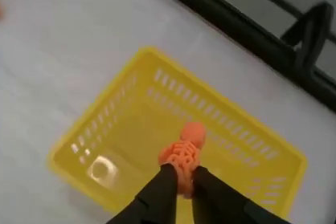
Given the gripper's current pointing direction, how far ahead of the fingertips is the yellow basket at pixel (141, 132)? 11.8 centimetres forward.
Give the horizontal offset in the image from the fingertips to the yellow basket at pixel (141, 132). Maybe 2.6 centimetres left.
The orange trinket at pixel (183, 148): how far in front of the fingers, along the direction the hand points? 0.9 centimetres from the fingertips.
How do I reposition the tool tip sideways and up or down so it's aimed at the orange trinket at pixel (183, 148)? 0.1 centimetres right and 0.9 centimetres up should do it.
